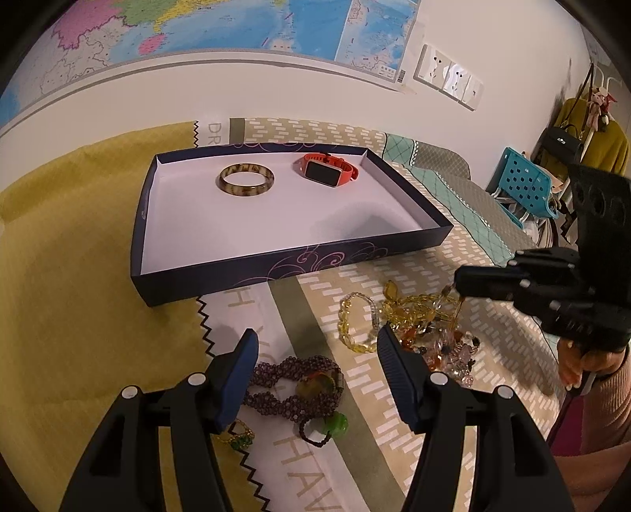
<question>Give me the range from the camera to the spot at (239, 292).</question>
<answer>About 16.1 cm.</answer>
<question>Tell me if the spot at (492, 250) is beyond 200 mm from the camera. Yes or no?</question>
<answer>Yes.</answer>
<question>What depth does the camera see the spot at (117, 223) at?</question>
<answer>About 17.4 cm.</answer>
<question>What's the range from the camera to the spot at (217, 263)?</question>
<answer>About 13.6 cm.</answer>
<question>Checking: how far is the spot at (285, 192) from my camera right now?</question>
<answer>About 24.9 cm.</answer>
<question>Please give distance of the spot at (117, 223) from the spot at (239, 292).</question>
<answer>About 15.5 cm.</answer>
